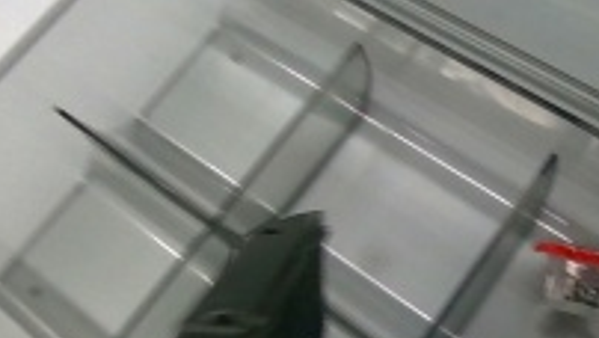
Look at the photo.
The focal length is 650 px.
From the viewpoint of this photo, the spot at pixel [105, 185] is 8 in away.
The range from the camera to the box at [99, 194] is 8 in.
From the spot at pixel [262, 280] to the spot at pixel [247, 170] it is 5 in.
As the crow flies, the spot at pixel [40, 31] to the spot at pixel [105, 185] is 2 in.
Looking through the camera, the spot at pixel [25, 185] is about 8 in away.
Between the spot at pixel [137, 146] and the spot at pixel [40, 31], the one lying at greater depth is the spot at pixel [137, 146].
Along the camera's viewing axis, the spot at pixel [188, 25] is 8 in out.
The depth of the spot at pixel [247, 170] is 8 in.
